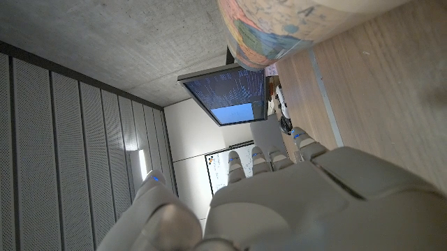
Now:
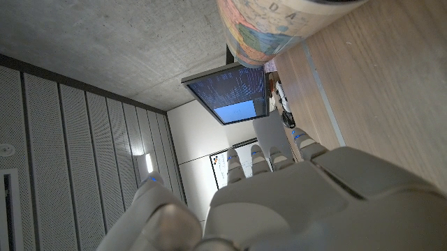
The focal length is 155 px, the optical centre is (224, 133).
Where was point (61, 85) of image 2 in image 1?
[53, 73]
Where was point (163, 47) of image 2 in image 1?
[163, 41]
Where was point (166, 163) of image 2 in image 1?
[160, 161]
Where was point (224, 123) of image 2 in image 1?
[221, 124]
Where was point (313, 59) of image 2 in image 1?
[319, 67]
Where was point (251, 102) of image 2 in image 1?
[249, 104]
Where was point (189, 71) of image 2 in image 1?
[188, 68]
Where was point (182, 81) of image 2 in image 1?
[178, 79]
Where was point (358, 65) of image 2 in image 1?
[376, 80]
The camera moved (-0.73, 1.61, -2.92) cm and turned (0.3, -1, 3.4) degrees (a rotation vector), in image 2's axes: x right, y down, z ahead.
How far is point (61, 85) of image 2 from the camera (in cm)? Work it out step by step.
Match in image 1: (53, 73)
Lens distortion: small, but non-square pixels can throw off triangulation
Estimated depth ≈ 132.0 cm
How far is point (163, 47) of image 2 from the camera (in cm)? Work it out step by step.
Match in image 1: (163, 41)
Lens distortion: small, but non-square pixels can throw off triangulation
Estimated depth ≈ 137.5 cm
